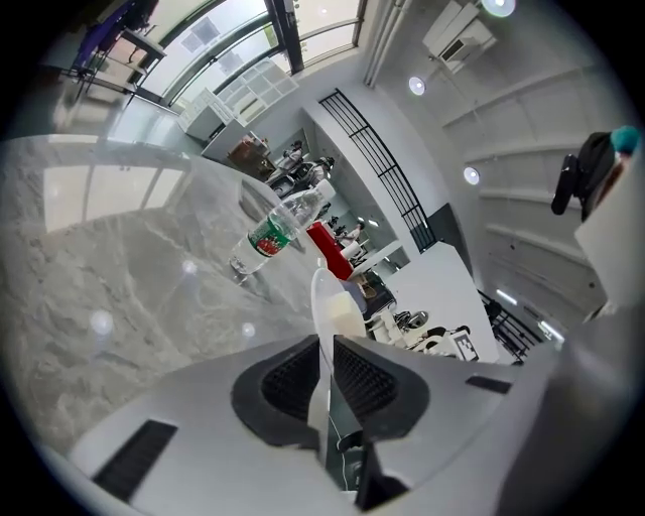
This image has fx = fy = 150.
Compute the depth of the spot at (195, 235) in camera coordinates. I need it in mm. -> The camera is 224 millimeters from the spot at (195, 235).
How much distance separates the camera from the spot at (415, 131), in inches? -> It's roughly 145.6 inches from the lens.
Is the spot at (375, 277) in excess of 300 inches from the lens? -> No
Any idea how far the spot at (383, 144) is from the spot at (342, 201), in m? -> The distance is about 2.799 meters.
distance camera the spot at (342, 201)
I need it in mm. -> About 6274 millimeters.
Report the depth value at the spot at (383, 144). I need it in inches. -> 155.7 inches or so.
